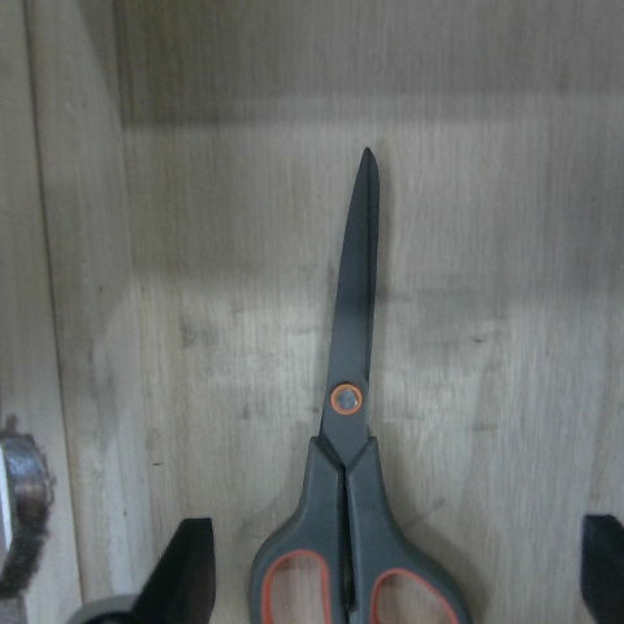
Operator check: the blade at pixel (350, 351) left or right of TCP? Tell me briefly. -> Left, that's it.
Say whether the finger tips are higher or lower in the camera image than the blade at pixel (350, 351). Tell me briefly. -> In the camera image, the finger tips appear lower than the blade at pixel (350, 351).
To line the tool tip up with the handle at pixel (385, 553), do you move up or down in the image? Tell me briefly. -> I'd say down.
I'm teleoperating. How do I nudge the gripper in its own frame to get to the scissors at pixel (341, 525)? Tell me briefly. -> You'd move 14 mm left, 20 mm down and 45 mm forward.
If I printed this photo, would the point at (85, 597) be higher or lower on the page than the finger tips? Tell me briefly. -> The point at (85, 597) is lower in the photo.
